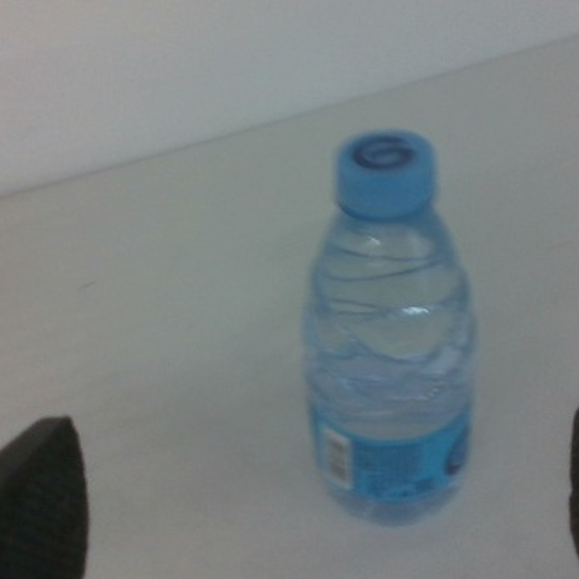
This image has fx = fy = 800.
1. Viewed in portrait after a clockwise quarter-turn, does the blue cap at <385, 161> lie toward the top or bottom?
bottom
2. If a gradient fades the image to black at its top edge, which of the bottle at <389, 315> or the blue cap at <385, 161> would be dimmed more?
the blue cap
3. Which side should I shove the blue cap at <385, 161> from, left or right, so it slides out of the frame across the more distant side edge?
right
